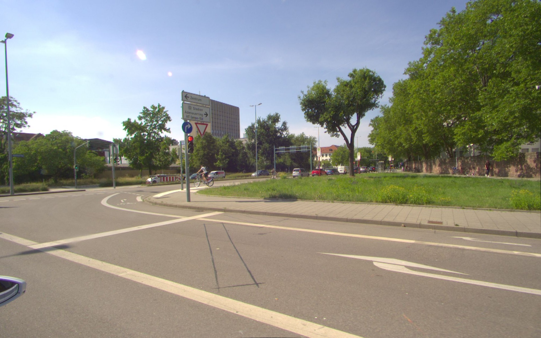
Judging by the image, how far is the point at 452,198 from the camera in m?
11.1

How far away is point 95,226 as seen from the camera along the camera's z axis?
8.39 metres

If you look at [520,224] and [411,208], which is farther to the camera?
[411,208]

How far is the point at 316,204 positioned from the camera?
1139cm

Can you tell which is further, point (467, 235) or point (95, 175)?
point (95, 175)

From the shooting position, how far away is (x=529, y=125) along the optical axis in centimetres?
2601

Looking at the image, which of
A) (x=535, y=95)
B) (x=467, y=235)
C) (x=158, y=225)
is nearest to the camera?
(x=467, y=235)

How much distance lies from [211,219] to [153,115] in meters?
54.9

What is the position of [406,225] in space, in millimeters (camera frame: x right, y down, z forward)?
(3770, 1374, 7672)

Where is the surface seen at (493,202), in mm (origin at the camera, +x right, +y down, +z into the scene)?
(7884, 971, 9788)

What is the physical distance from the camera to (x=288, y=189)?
1583 cm

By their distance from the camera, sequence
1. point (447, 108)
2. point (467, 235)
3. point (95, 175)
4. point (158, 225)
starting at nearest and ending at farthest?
point (467, 235)
point (158, 225)
point (447, 108)
point (95, 175)

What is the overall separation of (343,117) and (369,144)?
42.8 m

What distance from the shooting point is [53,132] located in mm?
41909

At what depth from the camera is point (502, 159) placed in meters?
26.7

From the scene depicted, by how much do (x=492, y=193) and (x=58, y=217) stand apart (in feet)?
58.6

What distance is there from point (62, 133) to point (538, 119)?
185ft

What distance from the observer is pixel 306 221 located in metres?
8.80

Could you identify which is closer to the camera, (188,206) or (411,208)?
(411,208)

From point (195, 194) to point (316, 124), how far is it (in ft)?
51.4

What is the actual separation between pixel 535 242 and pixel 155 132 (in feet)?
198

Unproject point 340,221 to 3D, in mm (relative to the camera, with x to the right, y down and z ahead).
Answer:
(2179, 1432, 8653)

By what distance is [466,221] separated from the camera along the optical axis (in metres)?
7.73
